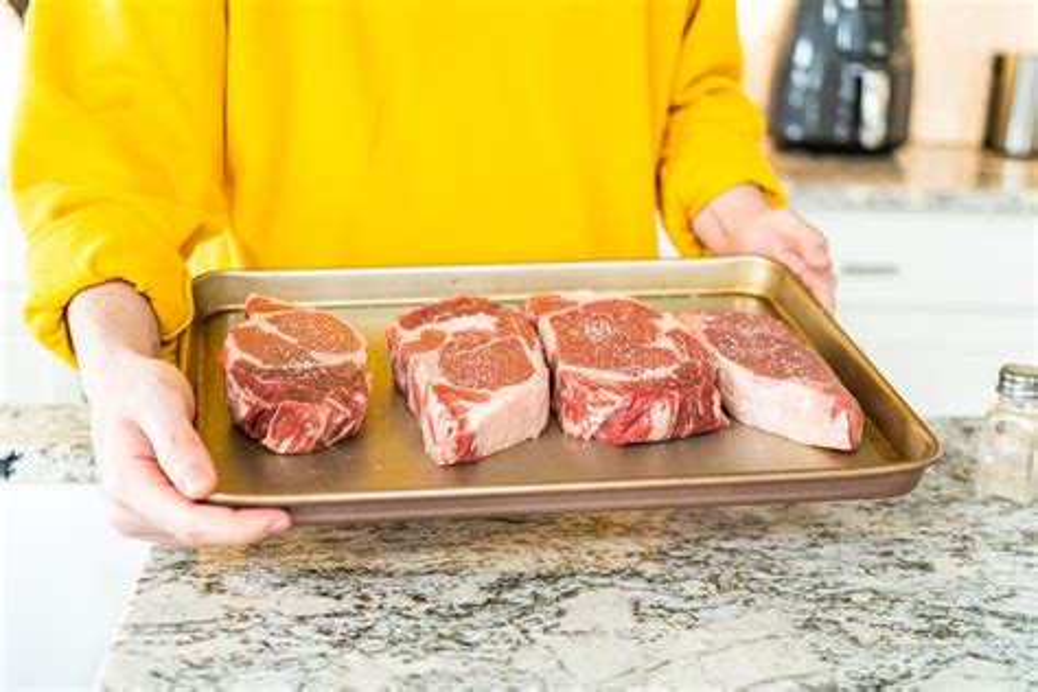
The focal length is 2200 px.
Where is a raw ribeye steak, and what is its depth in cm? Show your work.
Pixel: (625, 368)
Opposite edges: (524, 307), (721, 425)
Span in pixels = √((721 - 524)² + (425 - 307)²) = 230 px
Physical span ≈ 12.5 cm
Distance = focal length · physical span / span in pixels = 2200 · 12.5 / 230 = 119.6 cm
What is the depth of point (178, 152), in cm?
133.4
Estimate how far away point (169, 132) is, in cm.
132.6
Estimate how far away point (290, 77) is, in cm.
140.1
